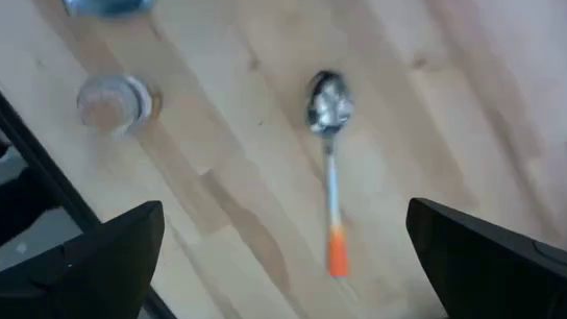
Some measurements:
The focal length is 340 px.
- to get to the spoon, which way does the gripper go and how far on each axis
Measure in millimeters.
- Right 42mm; up 3mm; forward 167mm
